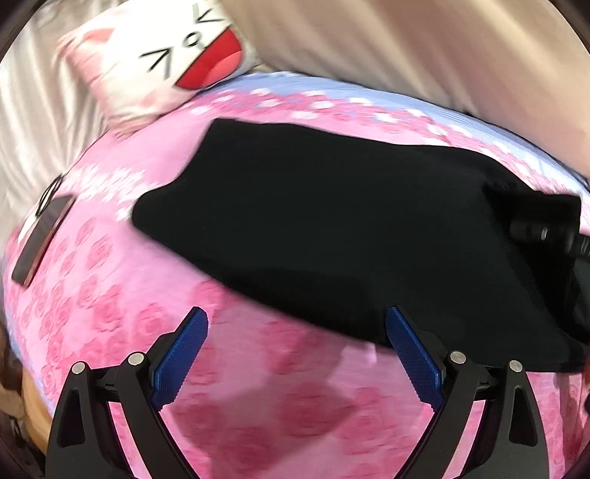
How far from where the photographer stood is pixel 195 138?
0.905 ft

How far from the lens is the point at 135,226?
15.1 cm

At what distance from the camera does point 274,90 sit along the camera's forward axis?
38.5cm

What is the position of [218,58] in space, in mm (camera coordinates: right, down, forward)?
(-156, -370, 355)

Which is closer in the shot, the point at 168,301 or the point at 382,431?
the point at 382,431

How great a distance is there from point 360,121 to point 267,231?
0.238 metres

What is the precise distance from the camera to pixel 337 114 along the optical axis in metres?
0.306

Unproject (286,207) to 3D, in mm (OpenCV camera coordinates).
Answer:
(-6, -22, 162)

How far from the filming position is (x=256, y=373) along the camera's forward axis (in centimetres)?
11.1

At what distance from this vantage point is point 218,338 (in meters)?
0.123

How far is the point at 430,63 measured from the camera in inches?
11.08

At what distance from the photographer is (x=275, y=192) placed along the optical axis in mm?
171

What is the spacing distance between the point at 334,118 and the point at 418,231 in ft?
0.741

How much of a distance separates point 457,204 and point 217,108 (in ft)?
1.238

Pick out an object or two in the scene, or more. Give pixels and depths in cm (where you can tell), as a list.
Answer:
- dark flat phone (42, 241)
- black pants (334, 226): 15.3 cm
- beige headboard (410, 40)
- white cartoon pillow (163, 55)
- pink bedsheet (258, 407): 9.9 cm

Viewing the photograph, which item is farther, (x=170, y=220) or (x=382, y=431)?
(x=170, y=220)

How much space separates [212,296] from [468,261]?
177 millimetres

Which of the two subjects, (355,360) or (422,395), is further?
(355,360)
